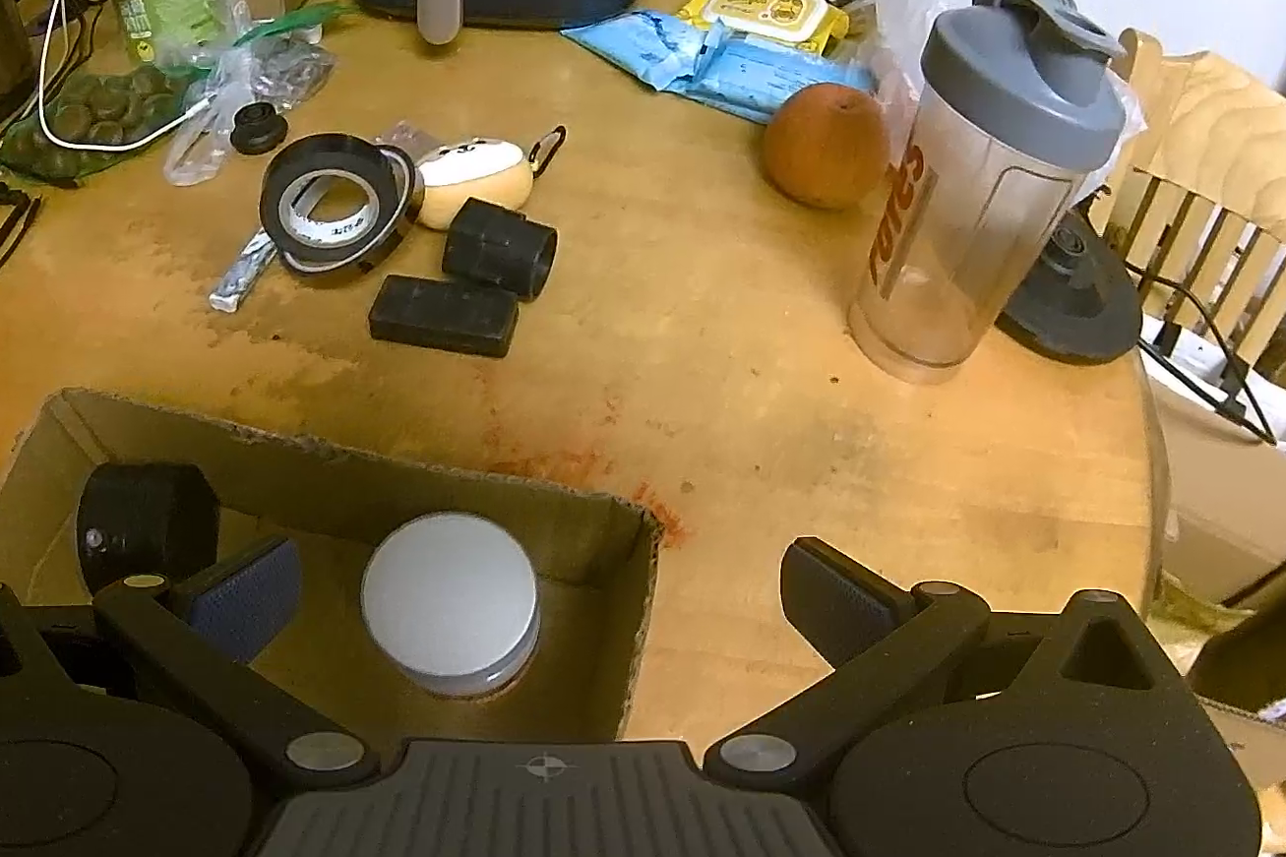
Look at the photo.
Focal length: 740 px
If this image were a map with north pointing up, which of the black block at (446, 317) or the plush toy would lie further north?
Answer:
the plush toy
Which side edge of the image, right or left, would the black tape roll reach first if pushed sideways along the shortest route out?
Answer:
left
Does reaching the black tube with the camera take a longer move than reaching the white-capped grey cylinder at (451, 602)?
Answer:
yes
Panning which way, right or left, would carry the black block at (446, 317) out of view before it ever reaches the centre?
Answer:
right
